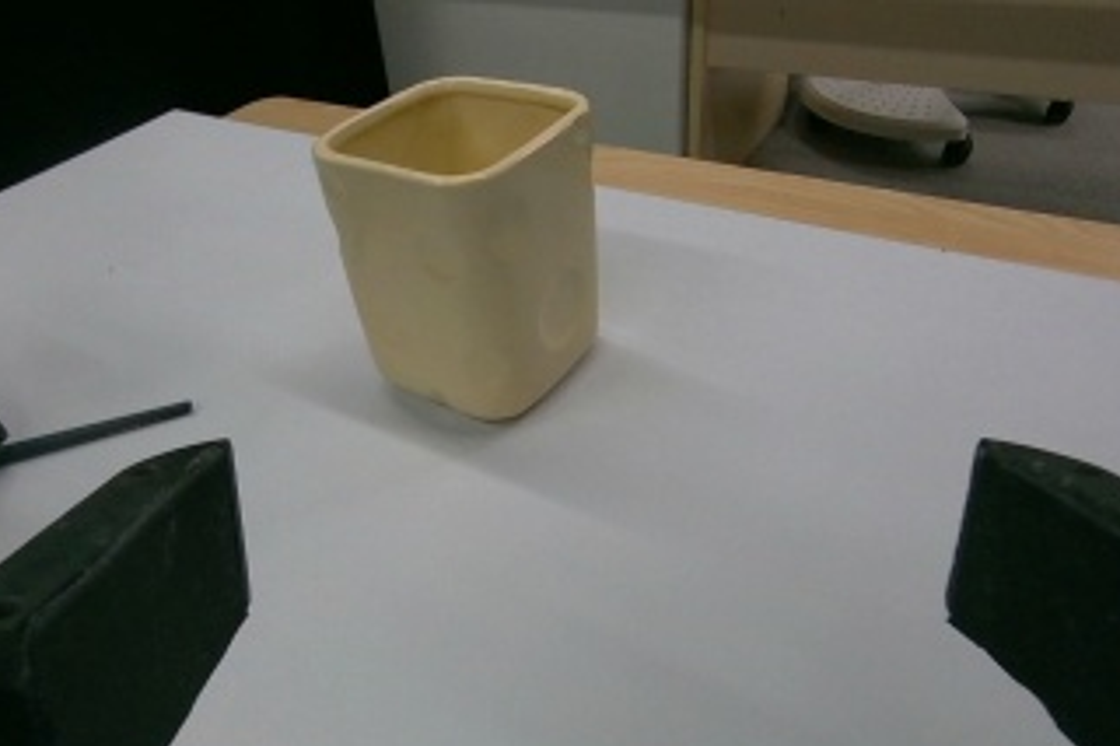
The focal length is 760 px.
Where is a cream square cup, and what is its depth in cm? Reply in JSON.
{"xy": [488, 313], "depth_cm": 26.8}
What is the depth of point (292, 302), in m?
0.399
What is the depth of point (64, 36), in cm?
100.9
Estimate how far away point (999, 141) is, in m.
1.763
